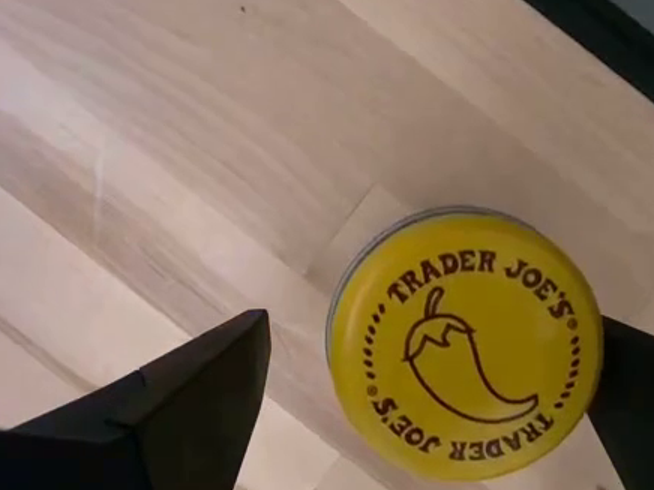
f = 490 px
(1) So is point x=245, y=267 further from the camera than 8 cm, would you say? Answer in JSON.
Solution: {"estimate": true}
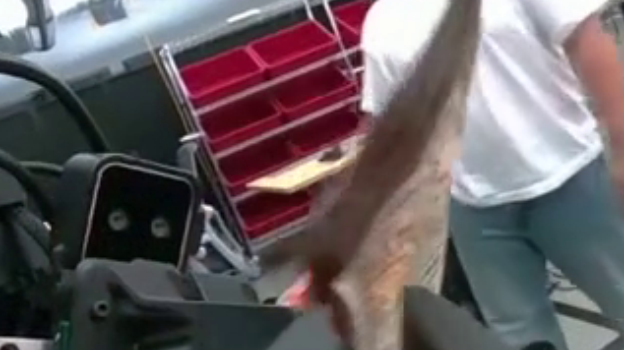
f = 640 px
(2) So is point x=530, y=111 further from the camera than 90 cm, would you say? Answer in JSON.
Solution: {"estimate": true}
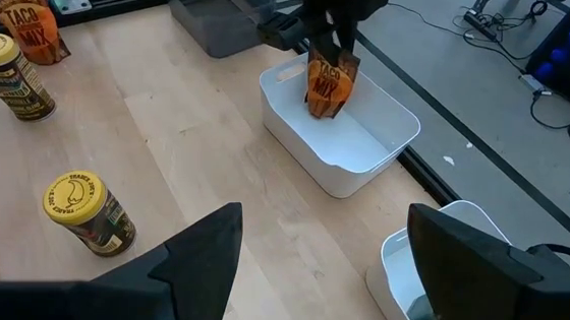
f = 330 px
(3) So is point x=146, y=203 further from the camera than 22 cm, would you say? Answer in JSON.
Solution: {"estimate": true}
